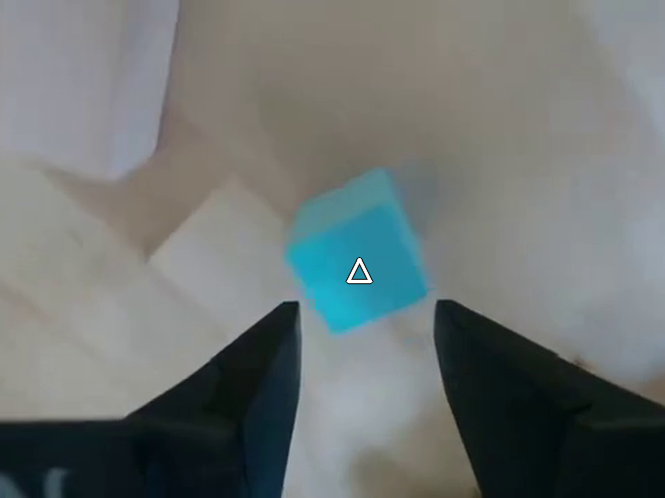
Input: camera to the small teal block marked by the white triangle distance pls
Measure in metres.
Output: 0.107
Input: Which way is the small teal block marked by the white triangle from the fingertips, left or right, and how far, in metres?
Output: 0.003 left
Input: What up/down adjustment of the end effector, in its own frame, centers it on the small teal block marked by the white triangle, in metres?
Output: 0.013 up
